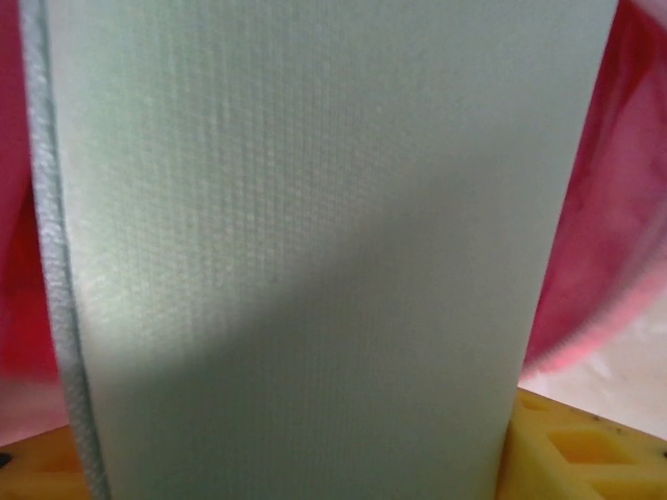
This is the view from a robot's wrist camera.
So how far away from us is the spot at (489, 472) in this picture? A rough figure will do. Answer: 7 centimeters.
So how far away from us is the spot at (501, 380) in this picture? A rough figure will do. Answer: 7 centimeters.
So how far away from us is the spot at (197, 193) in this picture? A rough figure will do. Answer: 5 centimeters.
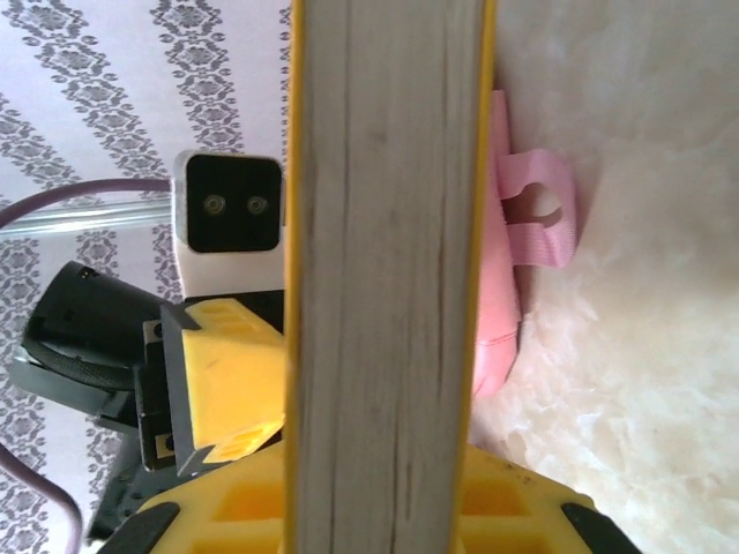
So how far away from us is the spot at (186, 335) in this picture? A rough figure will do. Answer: 13 centimeters.
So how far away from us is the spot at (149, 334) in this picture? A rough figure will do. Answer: 18 centimeters.
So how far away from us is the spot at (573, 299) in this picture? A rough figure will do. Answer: 24 centimeters.
